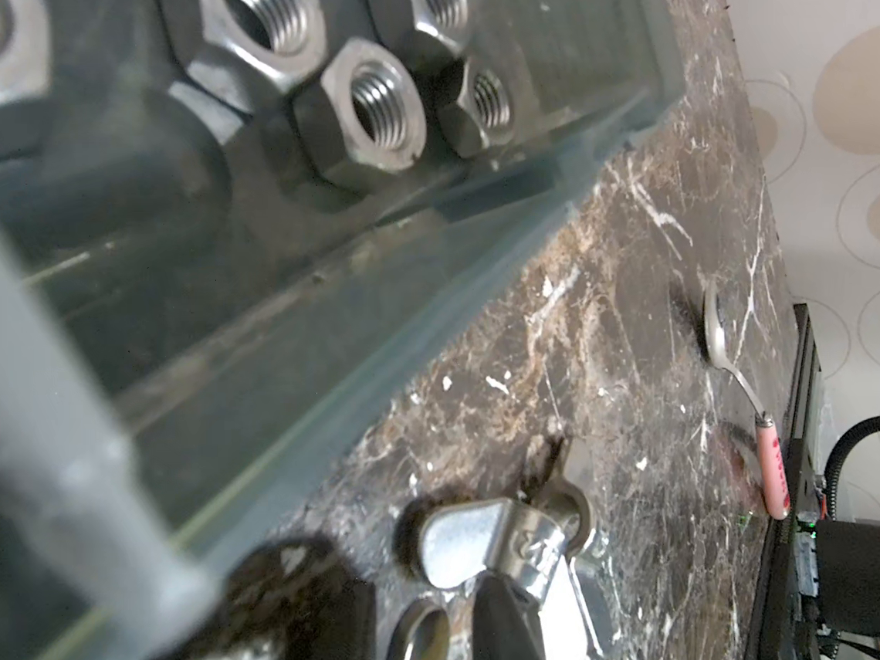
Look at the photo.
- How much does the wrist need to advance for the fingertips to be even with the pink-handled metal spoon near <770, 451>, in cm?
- Approximately 17.6 centimeters.
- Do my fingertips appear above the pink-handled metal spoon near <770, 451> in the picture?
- No.
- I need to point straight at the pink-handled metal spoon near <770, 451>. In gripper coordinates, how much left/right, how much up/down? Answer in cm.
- It's 20.8 centimeters to the right and 11.8 centimeters down in the gripper's frame.
